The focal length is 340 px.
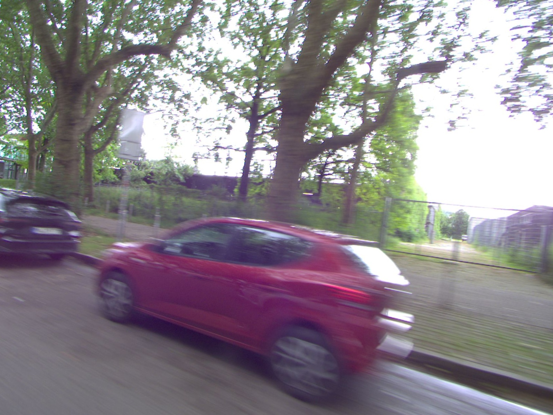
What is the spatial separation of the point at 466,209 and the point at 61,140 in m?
16.0

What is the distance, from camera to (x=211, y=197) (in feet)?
60.0

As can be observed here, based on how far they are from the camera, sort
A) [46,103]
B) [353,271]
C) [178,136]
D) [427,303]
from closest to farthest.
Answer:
[353,271] → [427,303] → [178,136] → [46,103]

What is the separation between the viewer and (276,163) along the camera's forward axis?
23.1ft

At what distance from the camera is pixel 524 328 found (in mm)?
6185

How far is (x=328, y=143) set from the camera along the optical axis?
7.44m

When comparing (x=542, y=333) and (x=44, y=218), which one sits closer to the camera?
(x=542, y=333)

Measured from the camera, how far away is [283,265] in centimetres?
327

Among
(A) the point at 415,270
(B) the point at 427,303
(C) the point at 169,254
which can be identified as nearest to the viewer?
(C) the point at 169,254

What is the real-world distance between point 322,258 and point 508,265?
17.9 metres

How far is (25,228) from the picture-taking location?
6186mm

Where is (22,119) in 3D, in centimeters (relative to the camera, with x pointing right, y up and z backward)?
(-2295, 766, -2987)

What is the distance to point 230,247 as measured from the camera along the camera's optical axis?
3645mm

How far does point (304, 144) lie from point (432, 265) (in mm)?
9795

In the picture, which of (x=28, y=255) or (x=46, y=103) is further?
(x=46, y=103)

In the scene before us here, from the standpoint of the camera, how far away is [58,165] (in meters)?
10.7

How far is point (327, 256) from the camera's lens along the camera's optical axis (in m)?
3.21

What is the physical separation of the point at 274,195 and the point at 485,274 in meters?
10.4

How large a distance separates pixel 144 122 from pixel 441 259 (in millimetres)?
14931

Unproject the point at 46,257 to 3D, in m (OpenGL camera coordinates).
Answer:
(-5.30, -1.10, -7.55)

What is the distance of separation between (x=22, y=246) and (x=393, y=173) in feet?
75.3

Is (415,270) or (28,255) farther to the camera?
(415,270)

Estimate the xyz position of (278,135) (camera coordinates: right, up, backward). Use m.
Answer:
(0.03, 1.42, -7.11)
